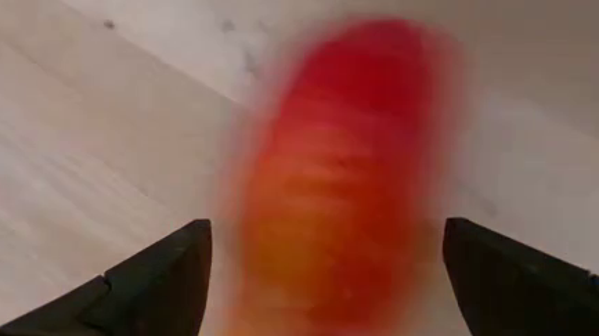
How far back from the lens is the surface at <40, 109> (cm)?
Approximately 17.7 cm
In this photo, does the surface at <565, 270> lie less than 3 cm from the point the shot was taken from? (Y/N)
N
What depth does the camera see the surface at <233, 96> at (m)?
Approximately 0.166 m
